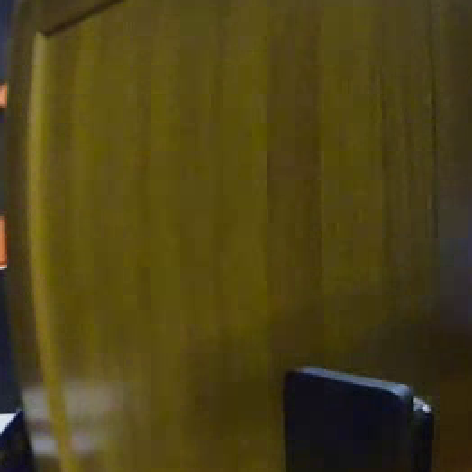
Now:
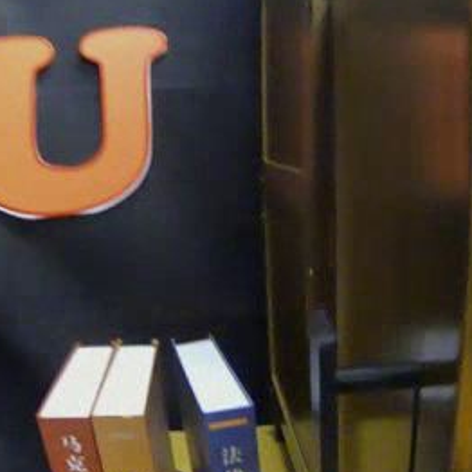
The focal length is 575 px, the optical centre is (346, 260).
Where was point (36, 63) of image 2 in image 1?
out of view
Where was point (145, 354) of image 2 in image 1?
out of view
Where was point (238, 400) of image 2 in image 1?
out of view
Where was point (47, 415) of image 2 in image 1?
out of view
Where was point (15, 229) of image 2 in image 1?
out of view
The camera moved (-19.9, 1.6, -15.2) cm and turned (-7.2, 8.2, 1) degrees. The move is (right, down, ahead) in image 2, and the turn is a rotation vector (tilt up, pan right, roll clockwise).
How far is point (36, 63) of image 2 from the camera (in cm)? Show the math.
Same point in image 1: out of view, so can't triangulate
Depth by eye ~ 67.5 cm
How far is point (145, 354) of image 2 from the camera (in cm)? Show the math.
Same point in image 1: out of view, so can't triangulate
Depth by eye ~ 48.4 cm
